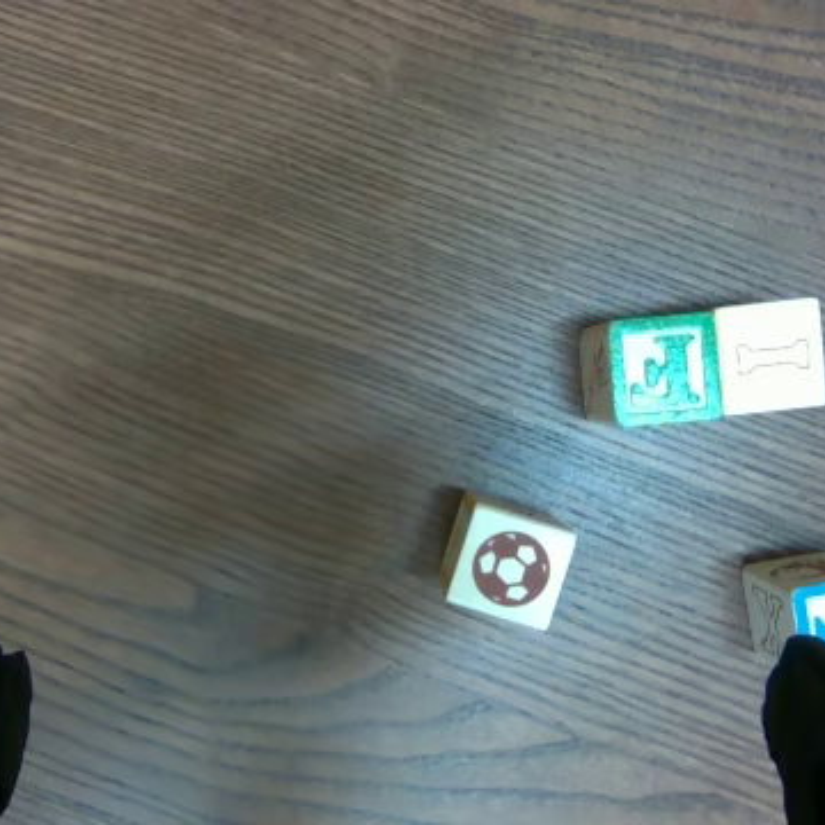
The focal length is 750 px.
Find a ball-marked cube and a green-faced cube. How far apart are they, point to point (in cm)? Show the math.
Ball-marked cube: pixel (507, 560), depth ≈ 21.1 cm
Green-faced cube: pixel (649, 356), depth ≈ 20.9 cm
Difference in the image plane ≈ 7.0 cm
Depth difference = 21.1 - 20.9 = 0.2 cm
Straight-line distance = sqrt(difference in the image plane^2 + depth difference^2) = sqrt(7.0^2 + 0.2^2) = 7.0 cm
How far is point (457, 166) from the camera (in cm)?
23.9
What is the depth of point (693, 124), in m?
0.238
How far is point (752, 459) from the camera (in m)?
0.240
